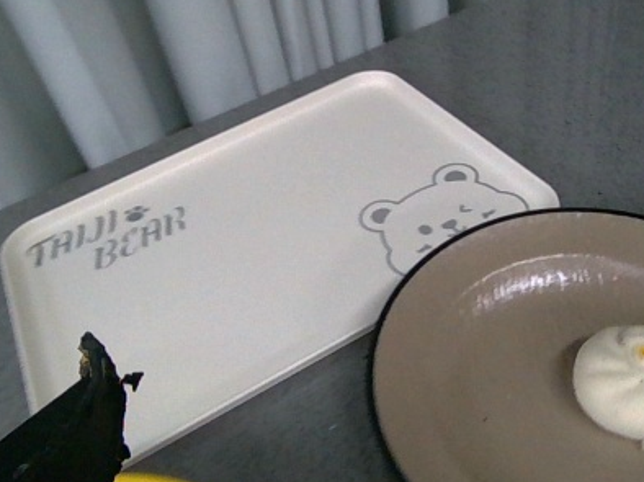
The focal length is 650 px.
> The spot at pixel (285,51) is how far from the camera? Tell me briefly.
Looks like 64.0 centimetres.
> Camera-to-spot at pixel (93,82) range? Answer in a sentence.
I'd estimate 56.9 centimetres.
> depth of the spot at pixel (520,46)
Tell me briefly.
63.3 centimetres.
